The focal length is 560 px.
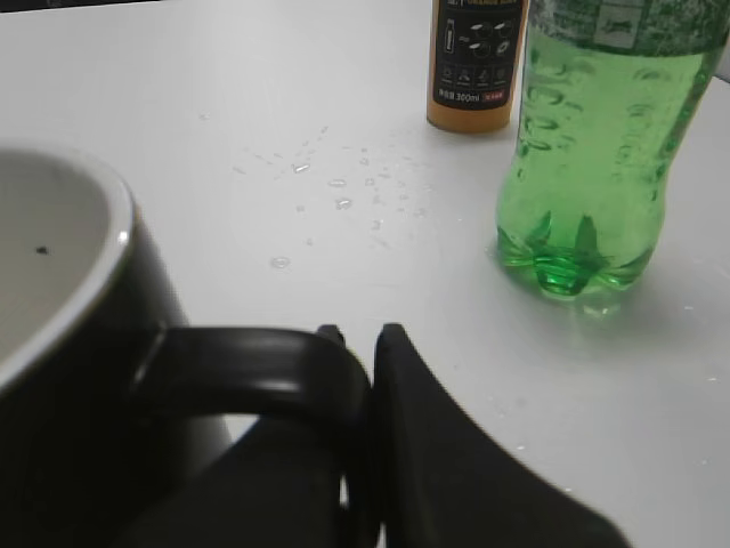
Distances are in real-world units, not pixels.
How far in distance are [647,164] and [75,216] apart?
165 mm

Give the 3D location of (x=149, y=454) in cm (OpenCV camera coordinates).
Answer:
(-3.2, 2.9, 8.2)

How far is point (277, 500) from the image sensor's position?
0.209ft

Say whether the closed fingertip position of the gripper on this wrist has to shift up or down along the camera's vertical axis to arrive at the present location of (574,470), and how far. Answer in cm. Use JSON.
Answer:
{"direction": "down", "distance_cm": 3.4}

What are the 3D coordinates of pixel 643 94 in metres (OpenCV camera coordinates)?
(0.080, -0.046, 0.164)

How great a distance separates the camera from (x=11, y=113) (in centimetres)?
38.3

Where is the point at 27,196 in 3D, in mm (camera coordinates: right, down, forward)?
(-64, -11, 106)

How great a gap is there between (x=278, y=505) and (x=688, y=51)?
158 millimetres

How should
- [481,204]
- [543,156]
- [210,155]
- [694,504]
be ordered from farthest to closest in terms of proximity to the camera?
1. [210,155]
2. [481,204]
3. [543,156]
4. [694,504]

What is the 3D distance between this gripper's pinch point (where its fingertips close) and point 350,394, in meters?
0.044

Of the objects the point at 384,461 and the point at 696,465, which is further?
the point at 696,465

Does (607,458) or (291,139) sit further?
(291,139)

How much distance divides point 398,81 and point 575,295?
0.797 ft

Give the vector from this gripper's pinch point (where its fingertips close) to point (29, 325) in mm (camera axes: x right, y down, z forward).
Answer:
(-75, -9, 6)

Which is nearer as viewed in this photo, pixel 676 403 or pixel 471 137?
pixel 676 403

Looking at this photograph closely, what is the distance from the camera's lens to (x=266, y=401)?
70mm

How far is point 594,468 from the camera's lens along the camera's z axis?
0.154 meters

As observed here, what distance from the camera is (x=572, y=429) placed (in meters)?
0.165

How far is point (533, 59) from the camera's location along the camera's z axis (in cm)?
18.1

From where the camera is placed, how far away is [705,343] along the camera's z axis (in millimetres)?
190

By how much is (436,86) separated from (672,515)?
0.249 metres

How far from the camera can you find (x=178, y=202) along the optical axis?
0.918 ft

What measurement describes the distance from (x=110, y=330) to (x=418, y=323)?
0.469 ft

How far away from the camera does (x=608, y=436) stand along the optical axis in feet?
0.534

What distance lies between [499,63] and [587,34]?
6.00 inches

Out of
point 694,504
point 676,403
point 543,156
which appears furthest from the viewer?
point 543,156

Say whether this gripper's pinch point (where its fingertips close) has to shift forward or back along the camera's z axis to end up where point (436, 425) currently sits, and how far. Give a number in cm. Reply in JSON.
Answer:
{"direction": "back", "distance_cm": 3.9}
